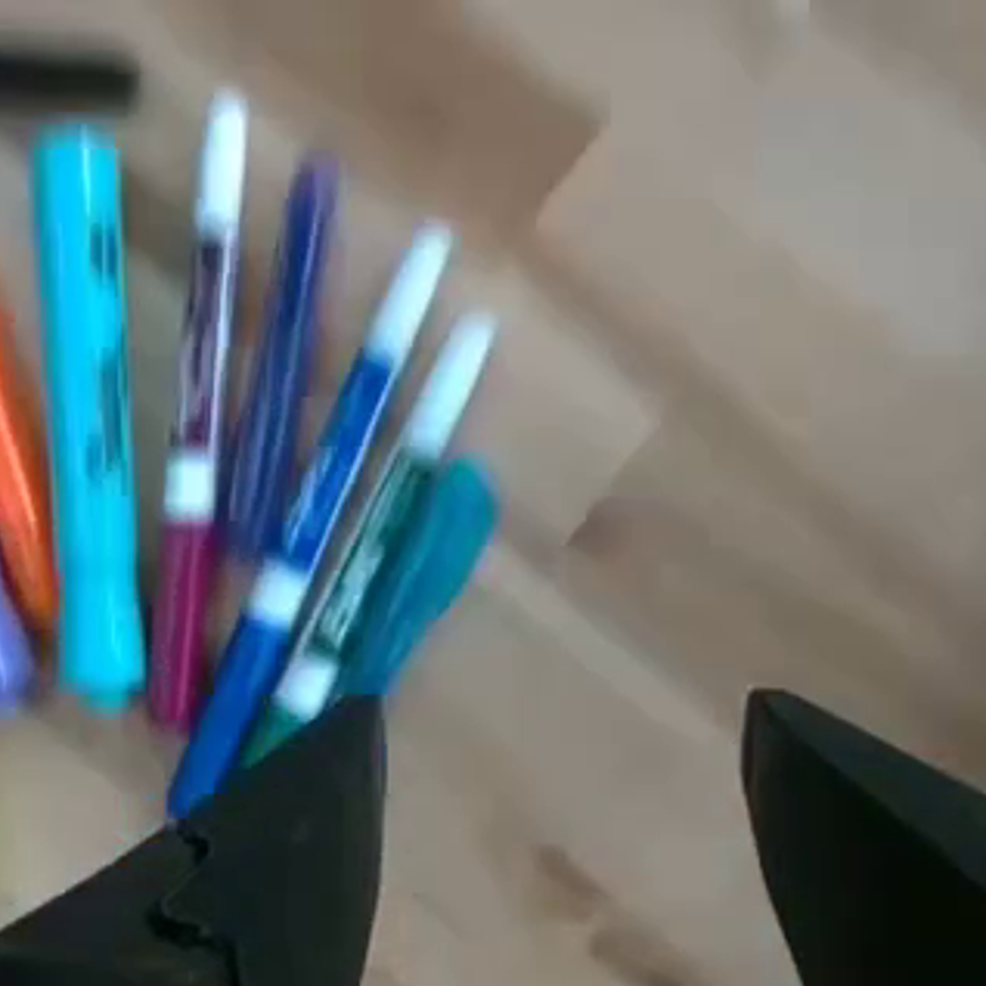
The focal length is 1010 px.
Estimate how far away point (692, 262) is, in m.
0.217
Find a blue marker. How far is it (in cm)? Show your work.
Pixel: (79, 227)
Edges: (74, 125), (104, 710)
Size in the image = √((104 − 74)² + (710 − 125)²) = 586 px
Physical size ≈ 12.4 cm
Distance from the camera = focal length × physical size ÷ size in the image = 1010 × 12.4 ÷ 586 = 21.4 cm
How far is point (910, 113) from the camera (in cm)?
21.3
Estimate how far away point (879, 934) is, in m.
0.077
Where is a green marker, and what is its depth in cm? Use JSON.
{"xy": [457, 367], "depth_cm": 21.7}
